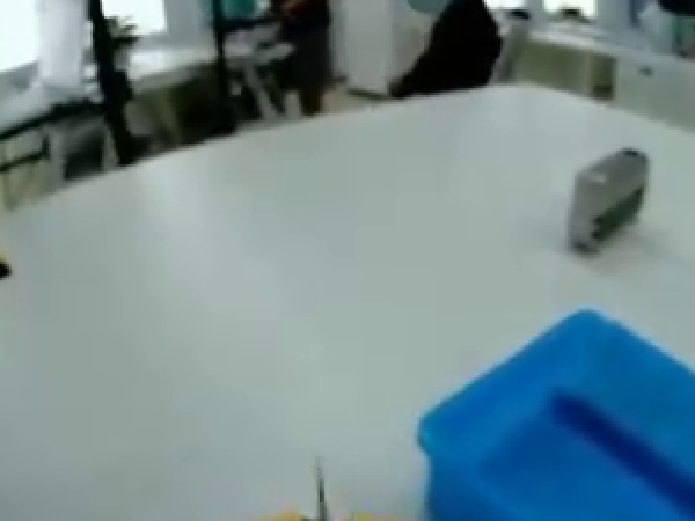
Along the viewing direction, how far away is the blue container at (x=640, y=499)? No need to be exact.
Answer:
~19 cm
Along the viewing direction, how far away is the grey adapter at (x=605, y=197)? No need to be exact.
Answer:
~36 cm
Along the viewing direction, how far away is pixel (x=663, y=21)? No need to be exact.
Answer:
~367 cm
Along the viewing direction, how far away is pixel (x=401, y=128)? No need to be exact.
Answer:
~73 cm
Along the viewing direction, how far away is pixel (x=346, y=473)? No need to be exact.
Answer:
~22 cm
Along the viewing direction, how far away is pixel (x=239, y=45)? No need to be exact.
Answer:
~208 cm
With pixel (x=253, y=177) as zero, what's the depth of pixel (x=360, y=40)? No need to be exact.
Answer:
~323 cm
